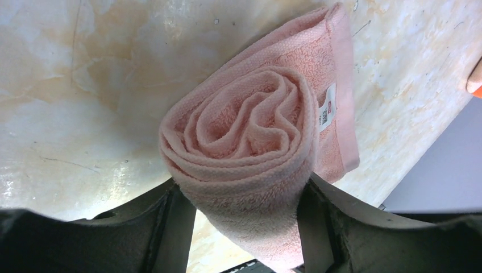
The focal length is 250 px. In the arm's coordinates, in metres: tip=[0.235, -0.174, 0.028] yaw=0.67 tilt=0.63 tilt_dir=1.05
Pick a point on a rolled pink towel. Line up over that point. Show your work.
Rolled pink towel: pixel (250, 136)
Going straight down, the gripper lands at: (245, 168)
Gap right in the picture ≈ -0.009 m (measured parallel to the ground, though from here the point appears right of the landing spot)
Gap up in the picture ≈ 0.039 m
Picture right, in the arm's axes = (cos(yaw), sin(yaw)) = (cos(0.67), sin(0.67)) = (0.784, 0.621)
Picture up, in the arm's axes = (-sin(yaw), cos(yaw)) = (-0.621, 0.784)
Move = gap right × picture right + gap up × picture up = -0.009 × (0.784, 0.621) + 0.039 × (-0.621, 0.784) = (-0.031, 0.025) m
Goal = tip + move = (0.235, -0.174) + (-0.031, 0.025) = (0.204, -0.149) m
Length of the move = √((-0.031)² + 0.025²) = 0.040 m
Lined up to begin with (within 0.02 m)? 0.040 ≥ 0.02, so no
